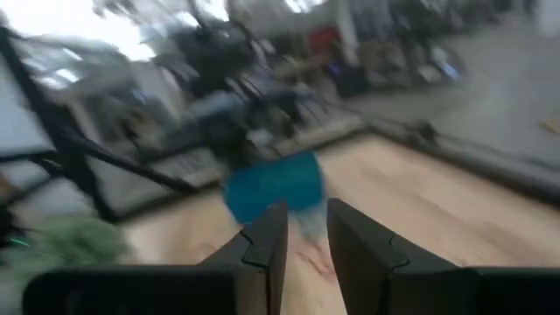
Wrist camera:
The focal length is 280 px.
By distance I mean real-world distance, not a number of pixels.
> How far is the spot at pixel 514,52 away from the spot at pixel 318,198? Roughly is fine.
About 5.6 m
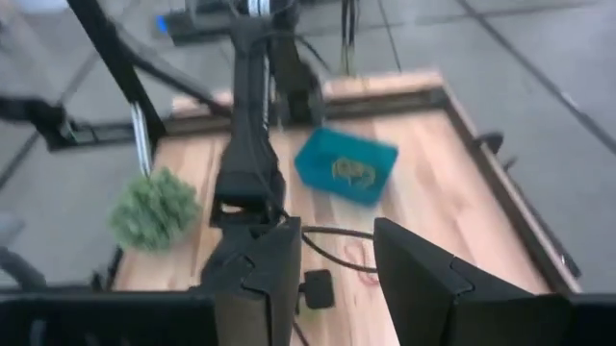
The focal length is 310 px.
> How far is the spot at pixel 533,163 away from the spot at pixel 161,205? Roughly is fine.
About 2.0 m
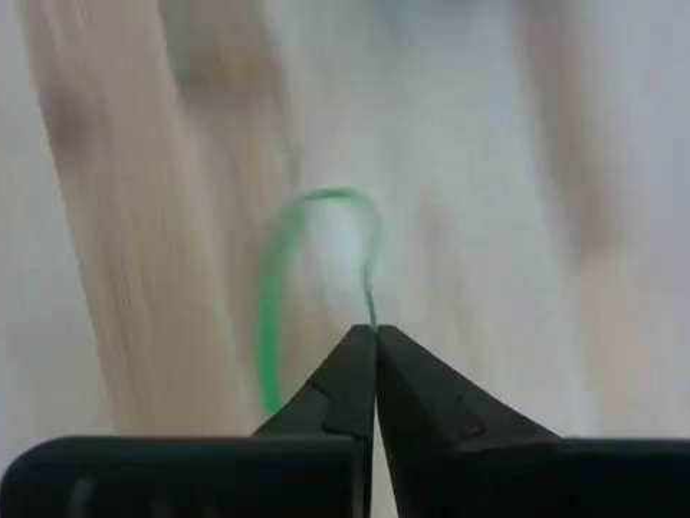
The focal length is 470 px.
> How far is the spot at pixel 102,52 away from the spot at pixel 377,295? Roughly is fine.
About 0.1 m
